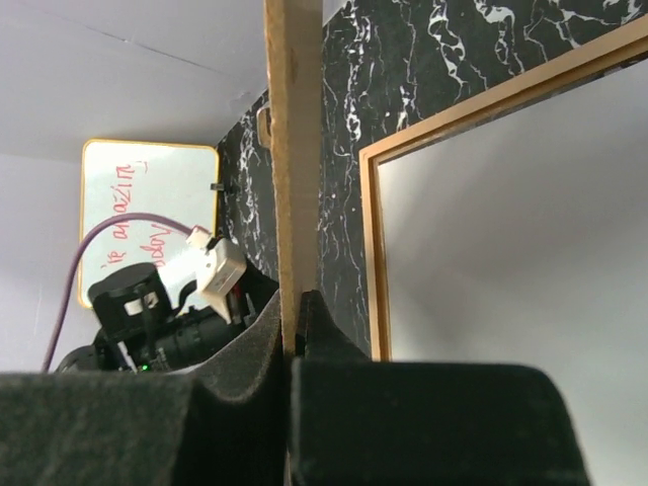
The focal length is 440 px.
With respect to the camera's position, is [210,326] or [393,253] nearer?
[210,326]

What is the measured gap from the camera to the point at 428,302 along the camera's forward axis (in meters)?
0.470

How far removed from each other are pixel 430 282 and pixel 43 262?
2.600 feet

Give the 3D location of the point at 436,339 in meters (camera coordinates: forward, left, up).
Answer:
(0.458, -0.118, -0.101)

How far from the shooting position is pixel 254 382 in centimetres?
7.1

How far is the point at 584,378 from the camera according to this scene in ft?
1.117

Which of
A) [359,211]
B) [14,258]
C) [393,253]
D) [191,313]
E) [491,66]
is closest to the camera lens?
[491,66]

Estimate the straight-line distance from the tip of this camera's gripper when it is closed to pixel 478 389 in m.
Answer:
0.119

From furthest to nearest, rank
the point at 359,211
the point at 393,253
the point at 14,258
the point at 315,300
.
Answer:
the point at 14,258 → the point at 359,211 → the point at 393,253 → the point at 315,300

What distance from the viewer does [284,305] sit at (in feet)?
0.341

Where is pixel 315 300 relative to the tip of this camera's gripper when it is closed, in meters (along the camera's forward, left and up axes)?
(-0.018, -0.006, 0.002)

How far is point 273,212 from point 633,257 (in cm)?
53.3

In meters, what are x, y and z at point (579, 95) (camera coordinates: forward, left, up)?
(0.352, -0.205, 0.118)

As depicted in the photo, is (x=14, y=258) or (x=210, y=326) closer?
(x=210, y=326)

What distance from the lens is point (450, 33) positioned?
459 mm

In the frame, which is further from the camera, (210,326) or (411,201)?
(411,201)

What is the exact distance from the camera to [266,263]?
75.8cm

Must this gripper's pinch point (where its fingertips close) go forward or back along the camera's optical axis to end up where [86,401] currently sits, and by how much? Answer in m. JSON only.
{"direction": "back", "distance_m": 0.118}

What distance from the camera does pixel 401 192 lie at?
507mm

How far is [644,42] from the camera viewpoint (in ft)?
1.037

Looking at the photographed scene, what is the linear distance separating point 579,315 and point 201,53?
629 mm

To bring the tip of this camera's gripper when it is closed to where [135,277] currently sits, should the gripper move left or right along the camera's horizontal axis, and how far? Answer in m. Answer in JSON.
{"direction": "left", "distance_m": 0.174}

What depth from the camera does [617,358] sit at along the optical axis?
1.058 ft

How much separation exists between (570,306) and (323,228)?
35.0 cm

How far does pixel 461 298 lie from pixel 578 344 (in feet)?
0.378

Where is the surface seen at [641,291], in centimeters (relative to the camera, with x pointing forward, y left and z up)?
(31.2, -22.7, -3.4)

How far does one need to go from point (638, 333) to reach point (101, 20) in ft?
2.335
